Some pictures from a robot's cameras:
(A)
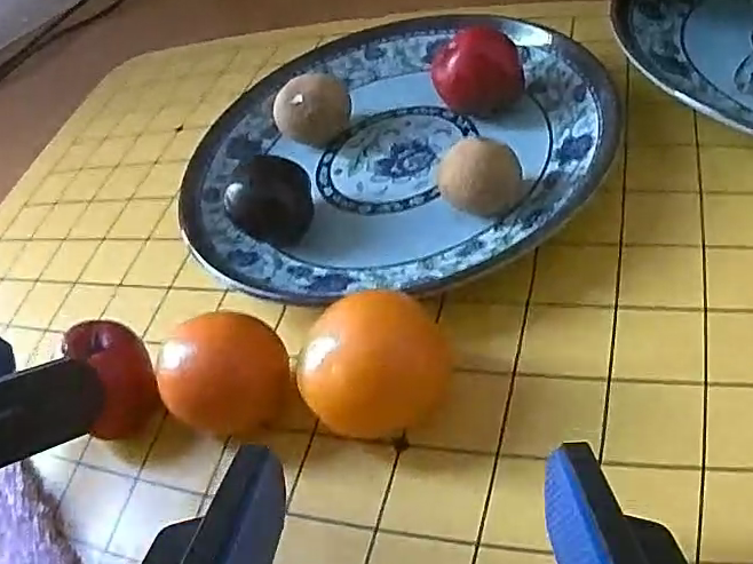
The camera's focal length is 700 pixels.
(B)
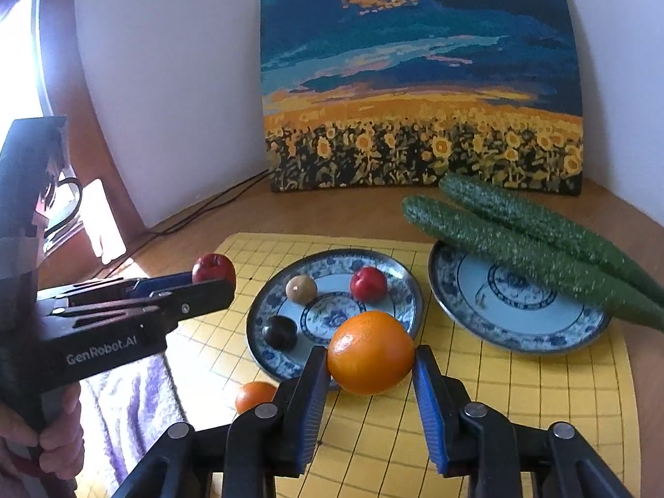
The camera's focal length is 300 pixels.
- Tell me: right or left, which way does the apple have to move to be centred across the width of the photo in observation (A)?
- right
